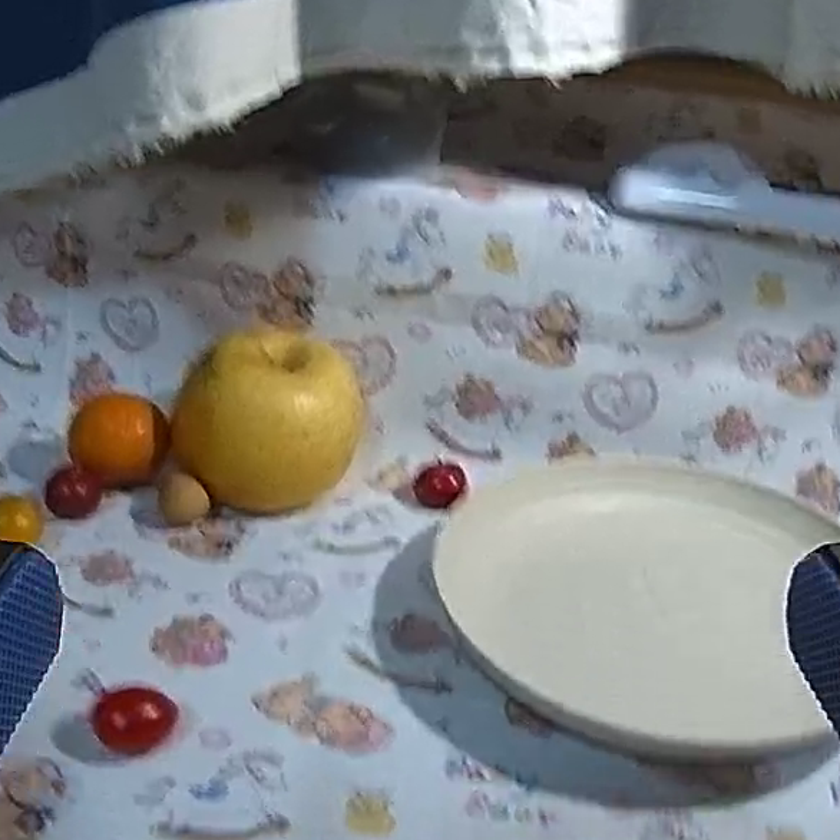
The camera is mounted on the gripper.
Which of the red cherry tomato near (135, 720) or the big yellow fruit near (270, 416) has the larger y coordinate if y increases downward in the image?
The red cherry tomato.
With image rows numbered from the top starting at zero, is the row number of the big yellow fruit near (270, 416) larger than that of the red cherry tomato near (135, 720)?
No.
Which side of the big yellow fruit near (270, 416) do I nudge, right or left, so it ends up closer to the middle of the image?
Left.
If something moved straight from the lens to each object at the same pace, which trip, to the red cherry tomato near (135, 720) or the big yellow fruit near (270, 416), would be slower?
The big yellow fruit.
